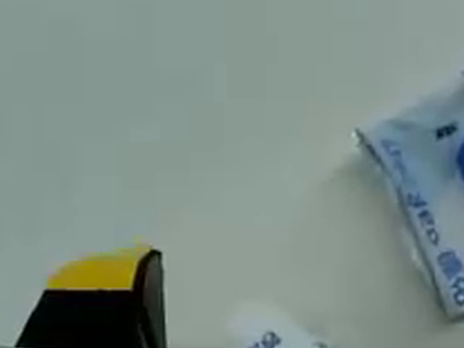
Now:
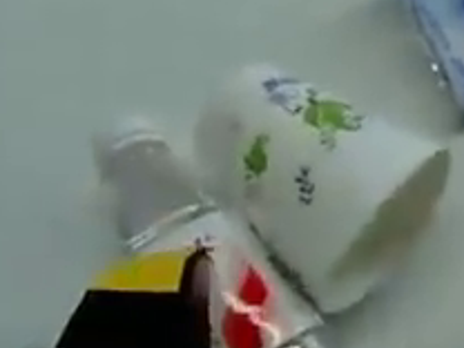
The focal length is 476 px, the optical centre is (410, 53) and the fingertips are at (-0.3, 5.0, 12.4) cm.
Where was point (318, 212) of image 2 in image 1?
out of view
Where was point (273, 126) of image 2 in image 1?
out of view
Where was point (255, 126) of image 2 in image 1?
out of view
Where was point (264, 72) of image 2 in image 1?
[245, 329]
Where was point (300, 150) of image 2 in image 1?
out of view
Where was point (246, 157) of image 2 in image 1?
out of view
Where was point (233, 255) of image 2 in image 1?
out of view
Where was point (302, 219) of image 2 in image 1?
out of view
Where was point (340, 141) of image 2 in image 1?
out of view
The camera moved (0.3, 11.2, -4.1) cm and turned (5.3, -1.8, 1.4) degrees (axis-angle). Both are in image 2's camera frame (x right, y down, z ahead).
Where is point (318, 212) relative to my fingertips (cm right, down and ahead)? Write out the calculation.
Match in image 1: out of view, so can't triangulate
Depth by eye ~ 13.9 cm
Right of the camera ~ -2.8 cm
Down from the camera ~ 4.9 cm
Offset = (right, down, depth) - fingertips = (-2.8, 4.9, 13.9) - (-0.3, 5.0, 12.4) = (-2.5, -0.1, 1.5) cm
Between the fingers? maybe
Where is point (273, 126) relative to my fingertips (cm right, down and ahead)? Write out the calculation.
Match in image 1: out of view, so can't triangulate
Depth by eye ~ 15.6 cm
Right of the camera ~ -4.7 cm
Down from the camera ~ 2.5 cm
Offset = (right, down, depth) - fingertips = (-4.7, 2.5, 15.6) - (-0.3, 5.0, 12.4) = (-4.4, -2.5, 3.2) cm
Between the fingers? no
